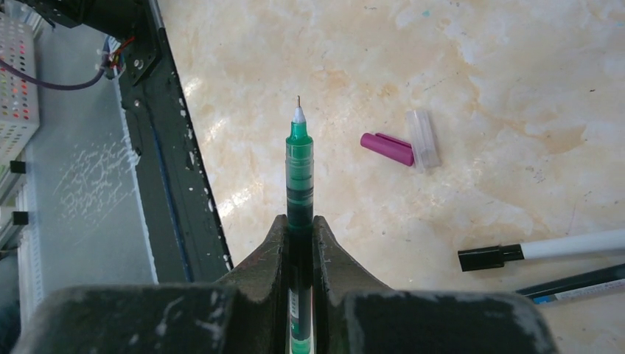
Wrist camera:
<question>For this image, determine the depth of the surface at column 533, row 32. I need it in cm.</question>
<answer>19.0 cm</answer>
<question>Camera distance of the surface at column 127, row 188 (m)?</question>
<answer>0.430 m</answer>
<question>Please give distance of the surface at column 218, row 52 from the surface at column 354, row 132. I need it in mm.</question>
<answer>204 mm</answer>
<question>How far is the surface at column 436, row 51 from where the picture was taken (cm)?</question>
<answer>22.1 cm</answer>
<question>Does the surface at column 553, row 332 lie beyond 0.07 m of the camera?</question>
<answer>yep</answer>
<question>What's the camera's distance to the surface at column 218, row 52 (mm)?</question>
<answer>358 mm</answer>
